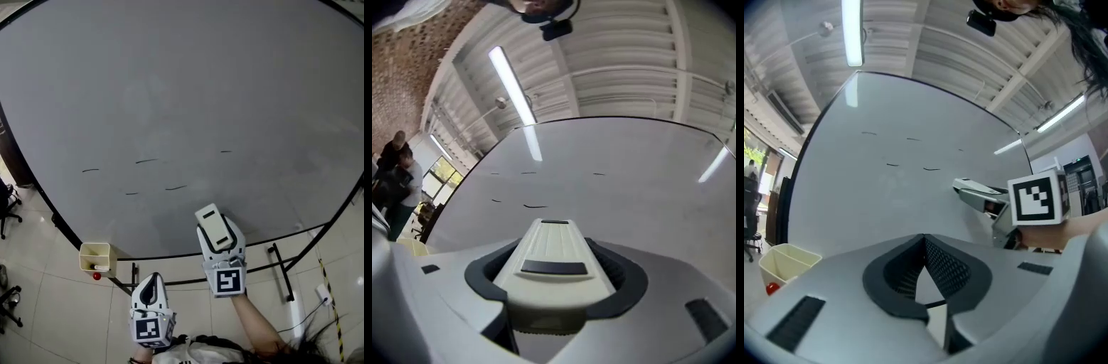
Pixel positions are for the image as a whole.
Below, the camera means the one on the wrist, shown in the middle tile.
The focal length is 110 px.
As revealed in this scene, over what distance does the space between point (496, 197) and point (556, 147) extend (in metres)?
0.209

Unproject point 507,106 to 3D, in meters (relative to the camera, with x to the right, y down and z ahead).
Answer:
(-0.810, -1.314, 1.546)

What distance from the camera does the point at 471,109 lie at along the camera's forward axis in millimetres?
1574

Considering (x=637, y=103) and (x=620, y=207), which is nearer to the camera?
(x=620, y=207)

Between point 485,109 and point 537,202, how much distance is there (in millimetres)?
2397

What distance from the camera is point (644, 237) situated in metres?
0.122

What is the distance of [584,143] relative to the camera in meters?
0.279

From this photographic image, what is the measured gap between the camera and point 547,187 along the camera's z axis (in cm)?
21.1

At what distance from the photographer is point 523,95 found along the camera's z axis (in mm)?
1199

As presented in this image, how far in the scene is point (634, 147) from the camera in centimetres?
24.9

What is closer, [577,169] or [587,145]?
[577,169]

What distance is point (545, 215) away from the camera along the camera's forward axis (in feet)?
0.566

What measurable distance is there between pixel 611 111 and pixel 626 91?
0.340 meters

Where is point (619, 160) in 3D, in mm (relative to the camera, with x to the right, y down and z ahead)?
(145, -48, 213)

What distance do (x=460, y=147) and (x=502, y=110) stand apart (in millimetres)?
1723

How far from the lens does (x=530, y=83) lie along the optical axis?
1196mm

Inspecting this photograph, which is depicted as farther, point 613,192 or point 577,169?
point 577,169
